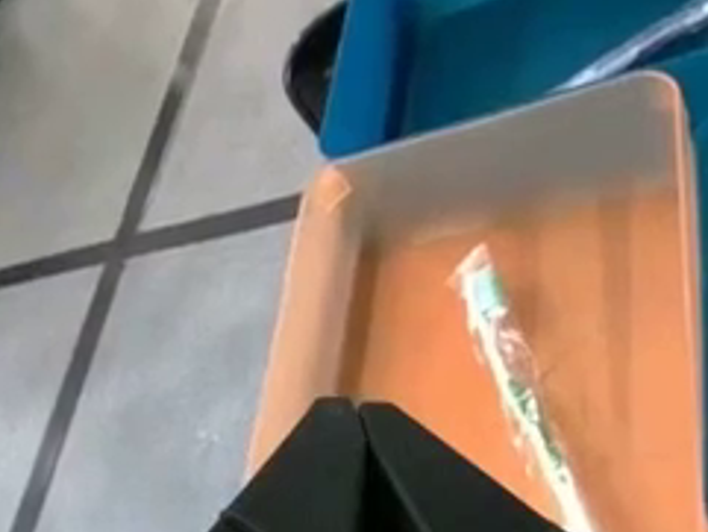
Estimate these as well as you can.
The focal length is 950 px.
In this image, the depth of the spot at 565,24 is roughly 56cm.
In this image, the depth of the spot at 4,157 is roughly 292cm.
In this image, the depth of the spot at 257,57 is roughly 244cm.
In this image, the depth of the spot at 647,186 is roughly 46cm.
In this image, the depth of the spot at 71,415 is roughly 201cm.
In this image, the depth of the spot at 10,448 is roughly 206cm.
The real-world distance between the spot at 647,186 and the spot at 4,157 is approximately 277cm.
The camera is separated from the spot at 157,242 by 221cm.
